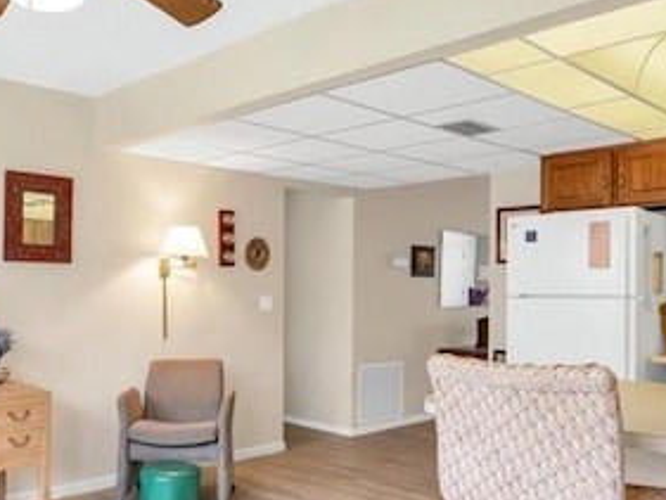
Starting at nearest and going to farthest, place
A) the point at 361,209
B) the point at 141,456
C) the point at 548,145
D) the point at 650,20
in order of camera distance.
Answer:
the point at 650,20, the point at 141,456, the point at 548,145, the point at 361,209

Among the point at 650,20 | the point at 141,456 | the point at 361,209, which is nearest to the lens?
the point at 650,20

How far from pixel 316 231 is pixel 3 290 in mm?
3235

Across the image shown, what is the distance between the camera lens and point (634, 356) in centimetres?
420

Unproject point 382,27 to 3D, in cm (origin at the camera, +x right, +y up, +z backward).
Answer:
(18, 89, -281)

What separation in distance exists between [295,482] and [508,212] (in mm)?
2760

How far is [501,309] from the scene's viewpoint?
231 inches

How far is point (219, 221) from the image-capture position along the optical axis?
5101mm

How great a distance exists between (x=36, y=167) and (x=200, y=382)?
68.9 inches

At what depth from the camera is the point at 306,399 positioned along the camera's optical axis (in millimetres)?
6503

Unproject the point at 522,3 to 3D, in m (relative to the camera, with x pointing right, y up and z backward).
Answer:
(0.61, 0.82, -2.43)

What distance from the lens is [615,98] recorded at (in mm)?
3830

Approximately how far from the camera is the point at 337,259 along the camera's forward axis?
20.5 feet

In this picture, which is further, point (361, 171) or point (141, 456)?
point (361, 171)

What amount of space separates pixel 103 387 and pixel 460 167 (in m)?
3.09

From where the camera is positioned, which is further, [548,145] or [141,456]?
[548,145]

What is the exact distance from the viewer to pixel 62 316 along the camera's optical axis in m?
4.07

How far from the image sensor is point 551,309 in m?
4.53

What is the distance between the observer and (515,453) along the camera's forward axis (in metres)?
1.65

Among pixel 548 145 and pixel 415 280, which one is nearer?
pixel 548 145

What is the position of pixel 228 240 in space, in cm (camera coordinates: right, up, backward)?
(-84, 6, -513)

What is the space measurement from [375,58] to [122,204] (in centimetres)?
236

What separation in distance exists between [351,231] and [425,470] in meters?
2.20
